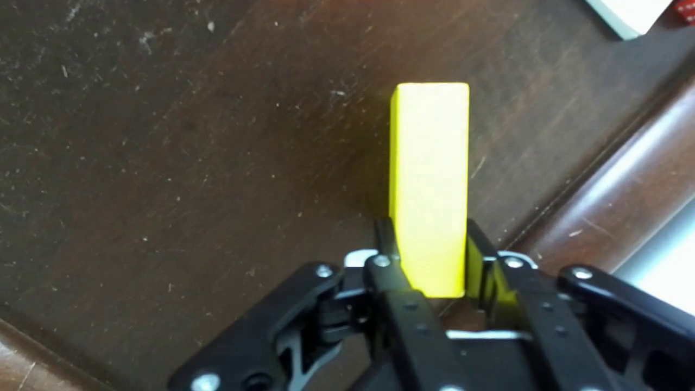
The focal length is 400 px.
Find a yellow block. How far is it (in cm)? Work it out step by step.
Pixel: (428, 191)
Endpoints: (389, 189), (467, 190)
Size in pixels = √((467 - 389)² + (190 - 189)²) = 78 px
Real size ≈ 2.9 cm
Depth = focal length · real size / size in pixels = 400 · 2.9 / 78 = 14.9 cm
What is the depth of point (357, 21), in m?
0.186
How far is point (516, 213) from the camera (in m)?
0.212
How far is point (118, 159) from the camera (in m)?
0.194
